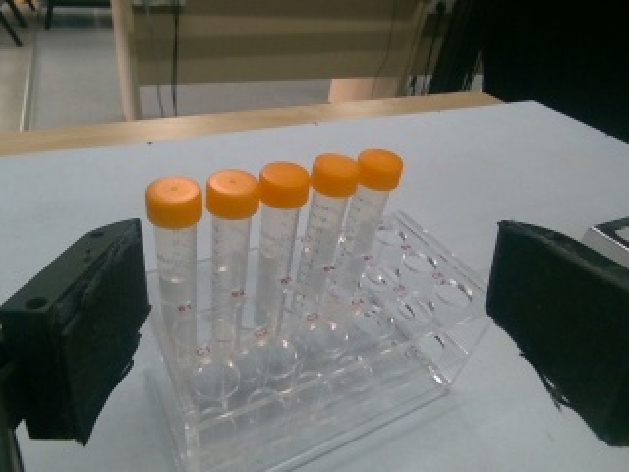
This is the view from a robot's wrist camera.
camera to pixel (x=272, y=213) longer than camera to pixel (x=466, y=73)?
Answer: no
For this image, is pixel (x=325, y=380) less than 81mm away from the camera?
Answer: no
What is the distance between the camera and pixel (x=177, y=156)? (in millimetres) A rough figure will do.
Answer: 417mm
